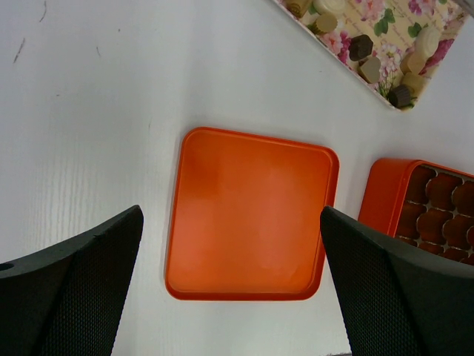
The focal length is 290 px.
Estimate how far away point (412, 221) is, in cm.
34.0
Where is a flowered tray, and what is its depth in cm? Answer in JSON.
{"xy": [392, 22], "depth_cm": 34.9}
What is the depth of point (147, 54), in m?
0.282
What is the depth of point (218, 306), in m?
0.331
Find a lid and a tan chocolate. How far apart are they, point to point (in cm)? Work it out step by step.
Lid: pixel (252, 194), depth ≈ 32.7 cm
Tan chocolate: pixel (369, 70), depth ≈ 33.4 cm
Gap in the image plane ≈ 19.7 cm
Depth gap = 33.4 - 32.7 = 0.7 cm
Distance = sqrt(gap in the image plane^2 + depth gap^2) = sqrt(19.7^2 + 0.7^2) = 19.7 cm
